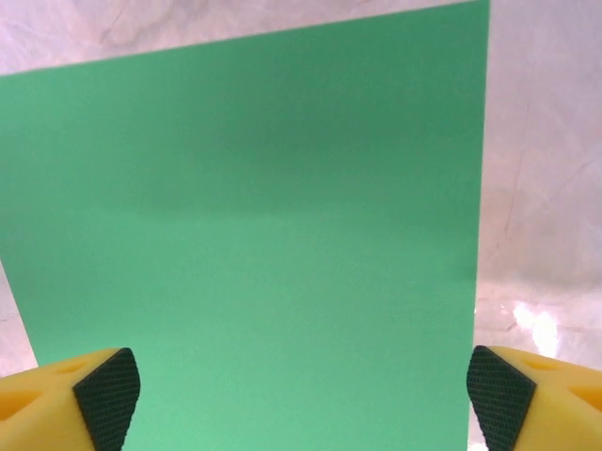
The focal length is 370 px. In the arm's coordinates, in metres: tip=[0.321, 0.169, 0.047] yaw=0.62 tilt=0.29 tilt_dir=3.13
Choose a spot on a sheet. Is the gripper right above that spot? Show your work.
Sheet: at (254, 235)
Where the gripper would land: (327, 298)
Offset right in the picture ≈ -0.026 m
Offset up in the picture ≈ 0.021 m
Picture right, in the arm's axes = (cos(yaw), sin(yaw)) = (cos(0.62), sin(0.62)) = (0.814, 0.581)
Picture up, in the arm's axes = (-sin(yaw), cos(yaw)) = (-0.581, 0.814)
Move = offset right × picture right + offset up × picture up = -0.026 × (0.814, 0.581) + 0.021 × (-0.581, 0.814) = (-0.033, 0.002) m
Goal = tip + move = (0.321, 0.169) + (-0.033, 0.002) = (0.288, 0.171) m
Length of the move = √((-0.033)² + 0.002²) = 0.033 m
Lined up (within 0.02 m)? 0.033 ≥ 0.02, so no
